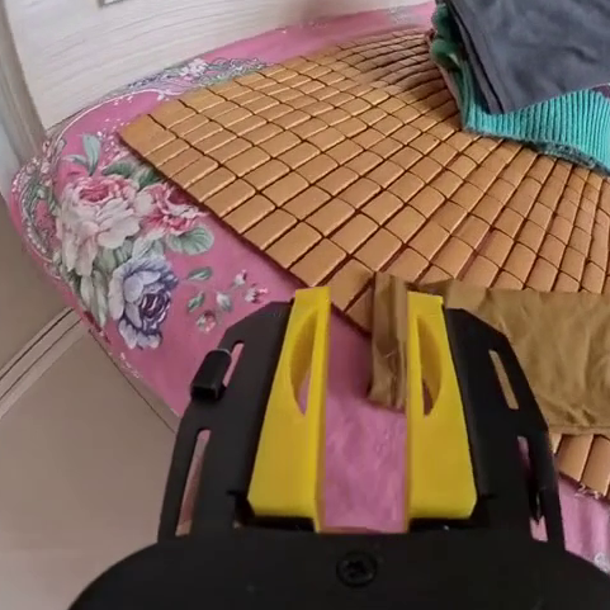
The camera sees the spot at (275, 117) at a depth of 349 mm.
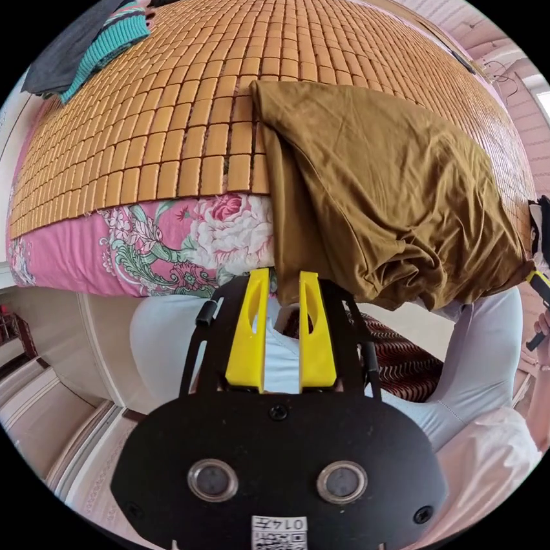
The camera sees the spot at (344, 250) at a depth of 146 mm.
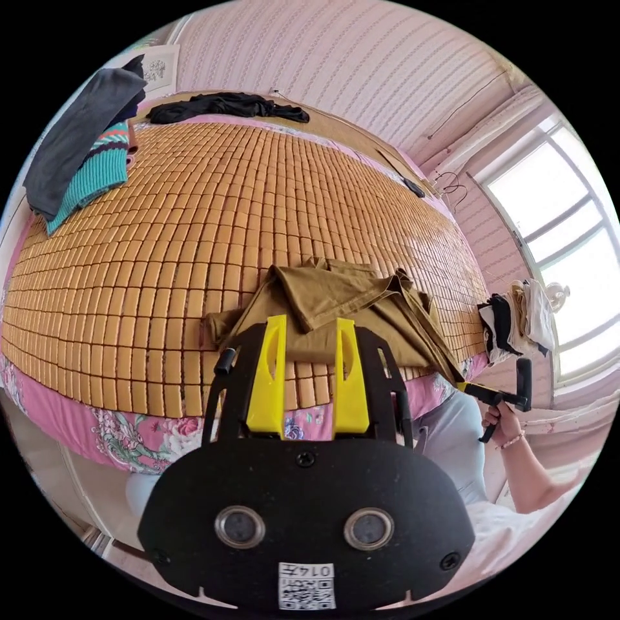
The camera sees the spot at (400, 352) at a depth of 290 mm.
